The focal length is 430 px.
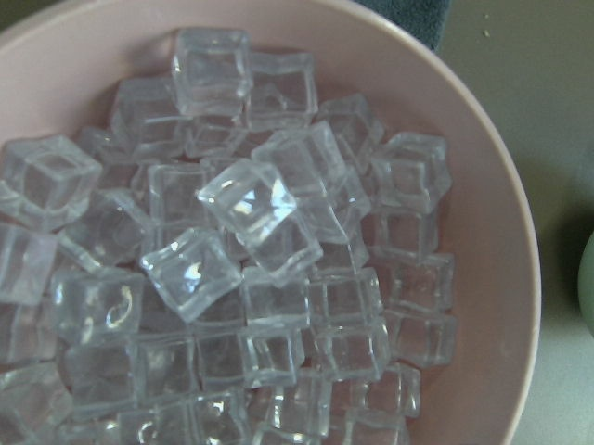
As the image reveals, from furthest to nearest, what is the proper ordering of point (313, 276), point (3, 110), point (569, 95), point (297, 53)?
point (569, 95), point (313, 276), point (297, 53), point (3, 110)

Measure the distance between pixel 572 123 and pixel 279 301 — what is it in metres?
0.242

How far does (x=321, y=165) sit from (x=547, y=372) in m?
0.242

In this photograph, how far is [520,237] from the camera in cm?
15.1

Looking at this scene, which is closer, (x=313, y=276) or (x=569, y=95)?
(x=313, y=276)

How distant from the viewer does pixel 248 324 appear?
163 millimetres

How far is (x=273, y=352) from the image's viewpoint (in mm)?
166

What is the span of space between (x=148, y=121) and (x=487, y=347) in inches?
5.86

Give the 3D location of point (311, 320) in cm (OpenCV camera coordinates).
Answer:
(0.5, 4.0, 17.3)

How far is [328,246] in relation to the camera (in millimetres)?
168

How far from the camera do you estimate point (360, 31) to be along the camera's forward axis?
13.1 centimetres

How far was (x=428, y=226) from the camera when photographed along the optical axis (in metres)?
0.169

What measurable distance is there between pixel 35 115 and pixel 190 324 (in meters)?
0.085

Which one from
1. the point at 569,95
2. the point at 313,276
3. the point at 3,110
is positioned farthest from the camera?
the point at 569,95

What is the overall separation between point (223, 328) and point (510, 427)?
10.9 cm

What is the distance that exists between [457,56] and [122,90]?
0.195 metres

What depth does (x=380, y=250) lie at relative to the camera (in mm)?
175

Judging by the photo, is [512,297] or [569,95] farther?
[569,95]

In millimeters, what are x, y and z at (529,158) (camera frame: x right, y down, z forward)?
(147, -40, 273)

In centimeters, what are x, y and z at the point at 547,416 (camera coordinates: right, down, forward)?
(16.9, 13.3, 28.9)

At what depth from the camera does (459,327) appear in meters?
0.174

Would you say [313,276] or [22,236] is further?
[313,276]

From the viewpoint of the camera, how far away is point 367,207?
16.7 centimetres
